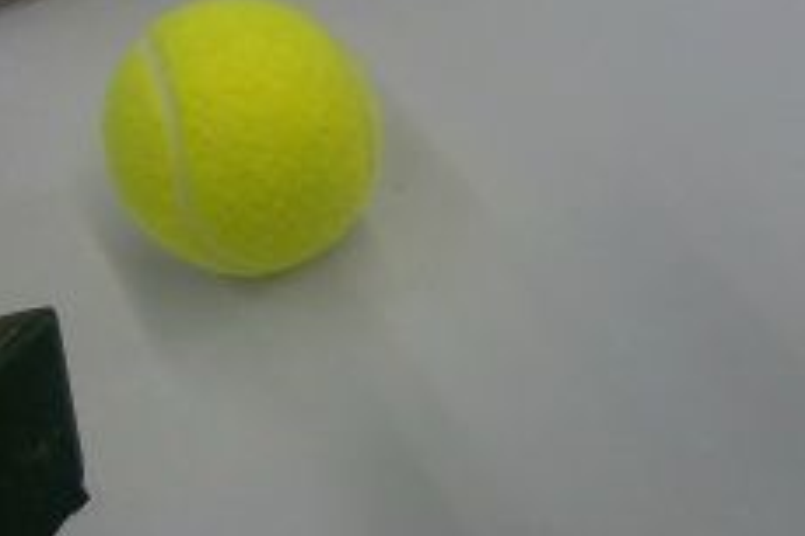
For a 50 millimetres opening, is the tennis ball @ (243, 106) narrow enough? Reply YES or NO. NO
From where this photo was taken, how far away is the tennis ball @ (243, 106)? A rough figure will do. 0.16 metres
